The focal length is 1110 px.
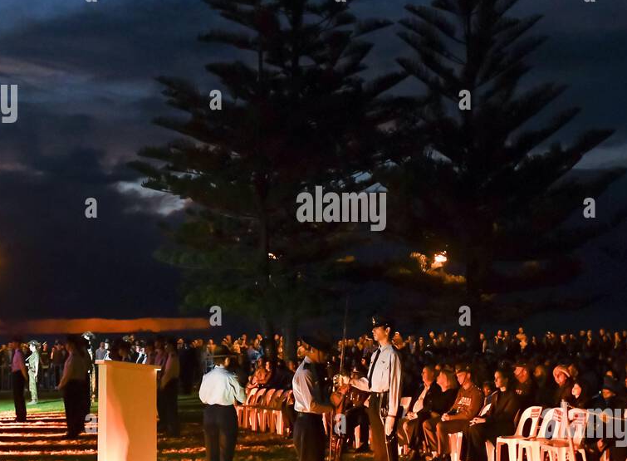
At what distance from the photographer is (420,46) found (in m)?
25.7

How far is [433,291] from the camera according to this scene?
26478mm

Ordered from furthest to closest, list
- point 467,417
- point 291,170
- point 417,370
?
point 291,170 → point 417,370 → point 467,417

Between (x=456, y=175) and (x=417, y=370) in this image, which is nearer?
(x=417, y=370)

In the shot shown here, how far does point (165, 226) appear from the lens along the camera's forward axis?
2775cm

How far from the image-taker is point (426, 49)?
84.0ft

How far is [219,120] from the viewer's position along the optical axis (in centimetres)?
2521

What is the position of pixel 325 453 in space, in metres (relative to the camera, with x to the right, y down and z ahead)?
(0.08, 1.46, 7.25)

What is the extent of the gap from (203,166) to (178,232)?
200cm

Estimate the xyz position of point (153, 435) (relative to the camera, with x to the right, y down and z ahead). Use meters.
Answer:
(-1.09, 1.40, 7.55)

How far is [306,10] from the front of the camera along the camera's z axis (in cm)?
2564

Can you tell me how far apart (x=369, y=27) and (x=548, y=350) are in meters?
9.39

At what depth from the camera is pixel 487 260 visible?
2538cm

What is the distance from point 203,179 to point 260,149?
1598 mm

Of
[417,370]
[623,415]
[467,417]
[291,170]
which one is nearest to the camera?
[623,415]

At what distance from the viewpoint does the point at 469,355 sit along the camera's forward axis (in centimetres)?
2088

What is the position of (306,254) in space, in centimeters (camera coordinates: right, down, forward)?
(-15, 56, 2569)

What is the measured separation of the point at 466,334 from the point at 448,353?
184 inches

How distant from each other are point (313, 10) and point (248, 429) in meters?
12.0

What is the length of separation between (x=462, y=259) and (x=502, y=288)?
1.33m

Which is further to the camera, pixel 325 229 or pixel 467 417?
pixel 325 229

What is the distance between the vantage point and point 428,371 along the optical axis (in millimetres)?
12526

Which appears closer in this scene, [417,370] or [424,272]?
[417,370]
